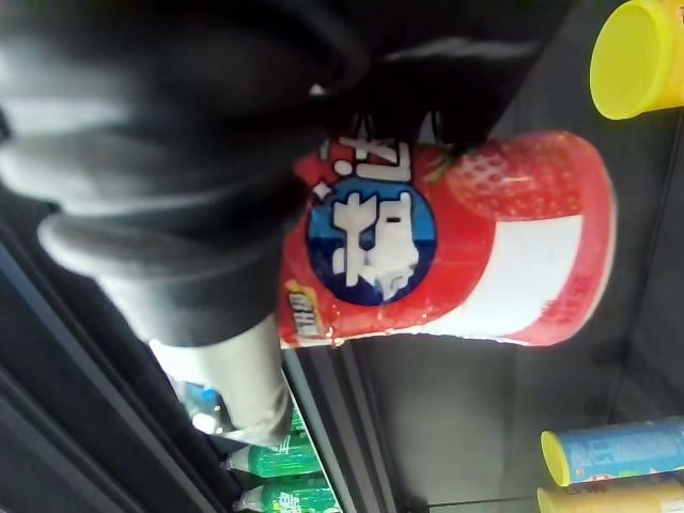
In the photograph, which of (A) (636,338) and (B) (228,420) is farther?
(A) (636,338)

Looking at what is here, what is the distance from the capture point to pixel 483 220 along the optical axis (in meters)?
0.084

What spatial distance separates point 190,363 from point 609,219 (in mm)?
108

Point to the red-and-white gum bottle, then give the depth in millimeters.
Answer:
(460, 241), 83 millimeters

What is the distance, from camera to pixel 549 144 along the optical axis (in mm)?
88

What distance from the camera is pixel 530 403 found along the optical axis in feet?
1.940

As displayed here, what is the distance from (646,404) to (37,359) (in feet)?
2.811

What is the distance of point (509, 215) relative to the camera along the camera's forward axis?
0.084 meters

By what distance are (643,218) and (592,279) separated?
50.6 cm

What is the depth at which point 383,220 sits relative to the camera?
0.271 ft

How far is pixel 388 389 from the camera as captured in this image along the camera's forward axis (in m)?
0.580

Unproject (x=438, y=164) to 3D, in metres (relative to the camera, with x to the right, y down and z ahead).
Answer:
(0.028, -0.028, 0.087)

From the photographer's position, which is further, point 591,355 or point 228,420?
point 591,355

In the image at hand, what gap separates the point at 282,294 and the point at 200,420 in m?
0.037

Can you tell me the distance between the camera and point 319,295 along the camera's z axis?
0.275 ft

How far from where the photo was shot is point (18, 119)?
0.146 ft

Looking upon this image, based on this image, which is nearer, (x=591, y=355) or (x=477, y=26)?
(x=477, y=26)

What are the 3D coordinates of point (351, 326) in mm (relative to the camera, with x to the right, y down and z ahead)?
(5, 16, 88)
